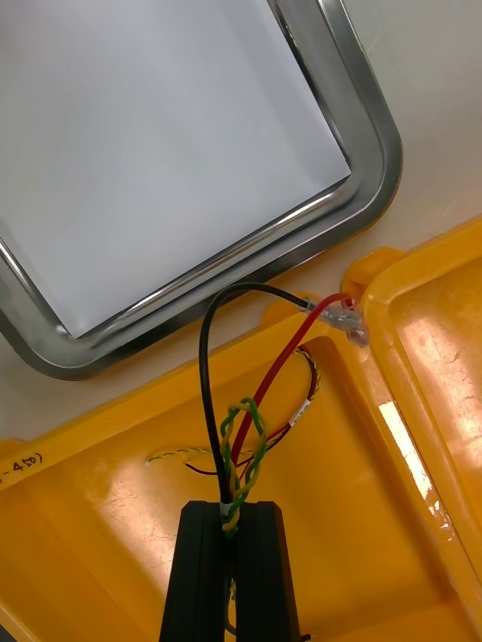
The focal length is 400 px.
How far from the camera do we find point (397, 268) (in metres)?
0.19

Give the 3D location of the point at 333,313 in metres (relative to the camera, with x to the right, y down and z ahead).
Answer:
(0.052, -0.004, 0.203)

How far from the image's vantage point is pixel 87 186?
24.5cm

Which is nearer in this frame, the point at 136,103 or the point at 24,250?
the point at 136,103

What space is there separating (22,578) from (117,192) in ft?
0.94

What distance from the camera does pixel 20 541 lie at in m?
0.30

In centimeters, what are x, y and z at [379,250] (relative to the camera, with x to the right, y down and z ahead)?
(9.4, -4.5, 25.4)

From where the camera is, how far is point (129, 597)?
0.35 meters

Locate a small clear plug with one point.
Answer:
(346, 321)

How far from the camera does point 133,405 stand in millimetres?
220

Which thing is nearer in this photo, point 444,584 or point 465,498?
point 465,498

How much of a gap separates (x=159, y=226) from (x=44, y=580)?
11.17 inches

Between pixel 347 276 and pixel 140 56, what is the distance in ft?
0.59

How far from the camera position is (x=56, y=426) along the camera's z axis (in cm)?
30.3

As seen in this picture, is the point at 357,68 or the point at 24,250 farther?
the point at 24,250

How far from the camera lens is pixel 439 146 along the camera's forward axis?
0.780ft

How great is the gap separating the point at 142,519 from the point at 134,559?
4.5 centimetres

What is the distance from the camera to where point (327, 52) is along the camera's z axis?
202mm
